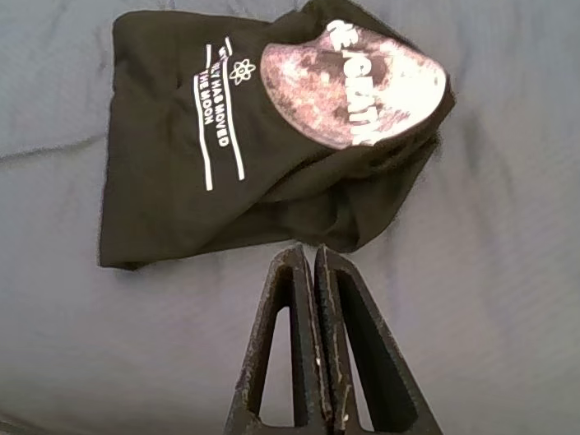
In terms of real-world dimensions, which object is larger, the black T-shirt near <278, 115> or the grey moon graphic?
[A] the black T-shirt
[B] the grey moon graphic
A
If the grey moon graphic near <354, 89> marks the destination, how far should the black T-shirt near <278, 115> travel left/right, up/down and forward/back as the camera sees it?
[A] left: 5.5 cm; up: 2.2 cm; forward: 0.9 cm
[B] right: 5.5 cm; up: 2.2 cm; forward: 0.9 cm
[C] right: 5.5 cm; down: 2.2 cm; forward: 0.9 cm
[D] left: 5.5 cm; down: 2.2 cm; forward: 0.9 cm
B
